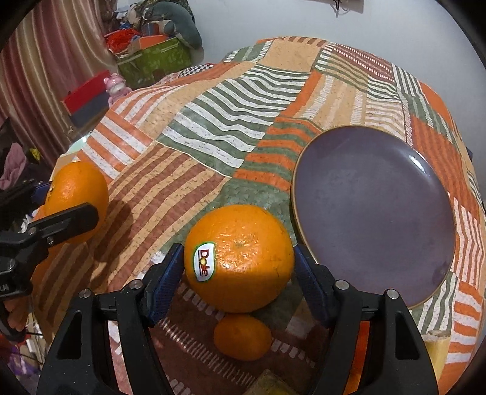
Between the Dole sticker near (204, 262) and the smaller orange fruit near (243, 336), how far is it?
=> 47 millimetres
